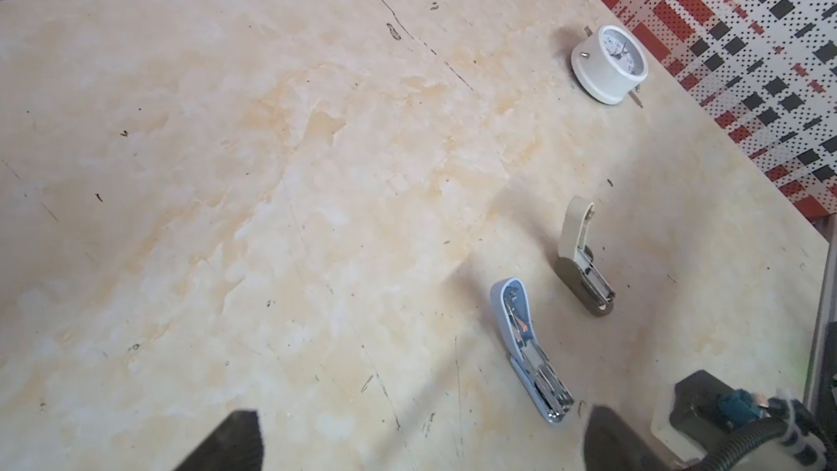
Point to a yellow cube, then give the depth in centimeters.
No yellow cube in view, so I can't say.
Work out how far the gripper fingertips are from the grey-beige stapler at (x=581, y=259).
~34 centimeters
